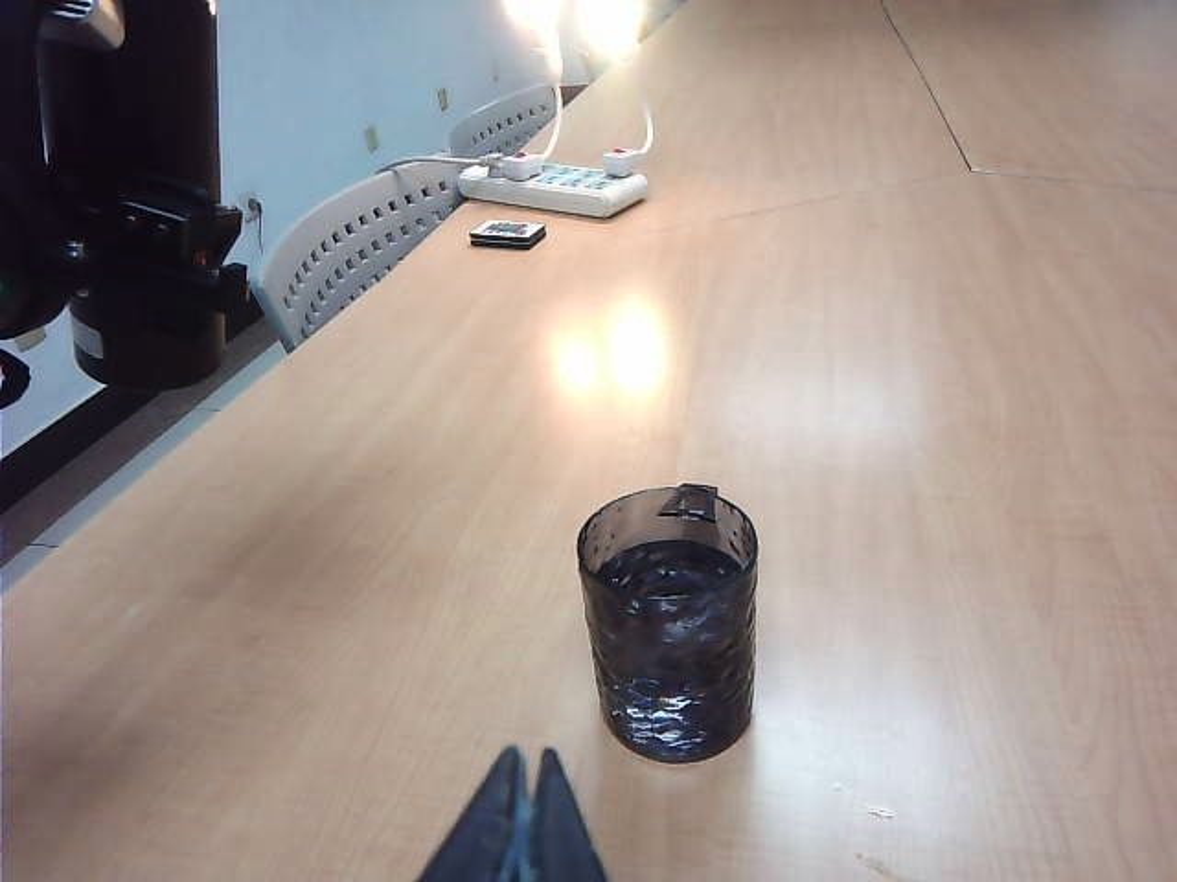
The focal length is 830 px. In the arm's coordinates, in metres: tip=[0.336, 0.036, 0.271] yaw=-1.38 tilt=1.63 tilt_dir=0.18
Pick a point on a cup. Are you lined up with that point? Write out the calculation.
Cup: pixel (670, 620)
Where the gripper would land if it went straight down: below the picture
Error right in the picture ≈ 0.012 m
Error up in the picture ≈ 0.192 m
Picture right, in the arm's axes = (cos(yaw), sin(yaw)) = (cos(-1.38), sin(-1.38)) = (0.190, -0.982)
Picture up, in the arm's axes = (-sin(yaw), cos(yaw)) = (0.982, 0.190)
Move = error right × picture right + error up × picture up = 0.012 × (0.190, -0.982) + 0.192 × (0.982, 0.190) = (0.191, 0.025) m
Target = tip + move = (0.336, 0.036) + (0.191, 0.025) = (0.527, 0.061) m
Length of the move = √(0.191² + 0.025²) = 0.193 m
Lined up (within 0.02 m)? 0.193 ≥ 0.02, so no
